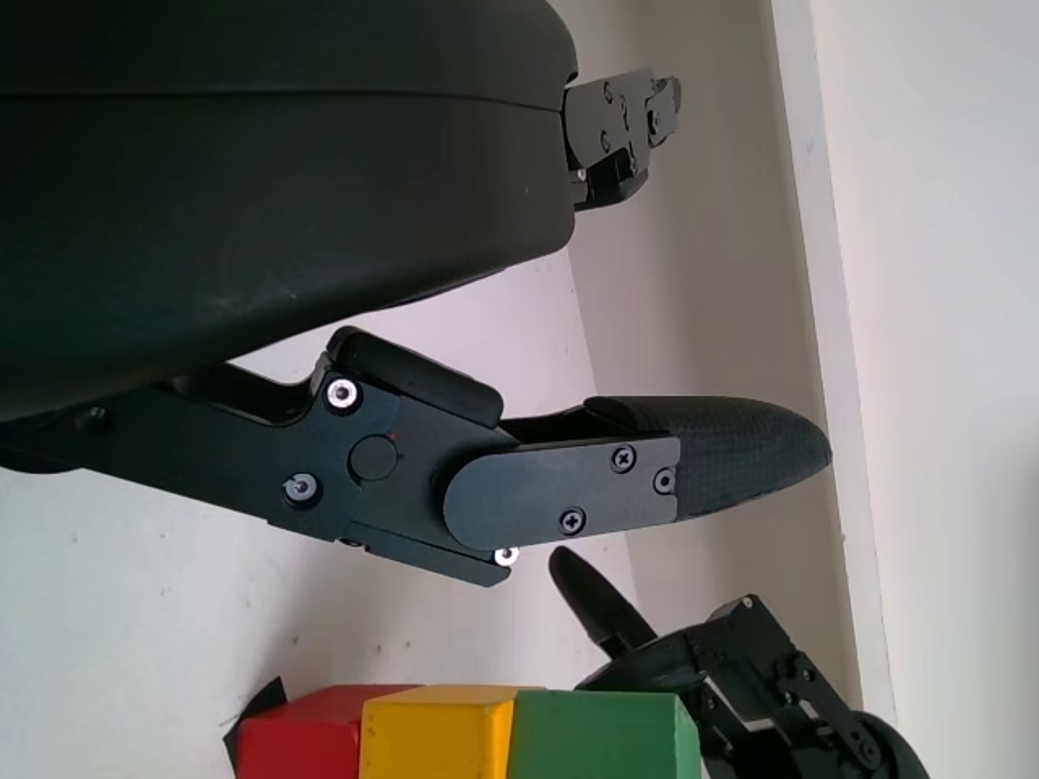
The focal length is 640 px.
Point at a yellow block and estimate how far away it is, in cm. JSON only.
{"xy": [424, 731], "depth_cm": 17.0}
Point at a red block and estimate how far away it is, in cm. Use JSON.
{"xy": [304, 739], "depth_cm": 18.1}
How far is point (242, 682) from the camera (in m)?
0.20
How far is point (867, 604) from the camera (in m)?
0.52
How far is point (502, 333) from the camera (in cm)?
37.9
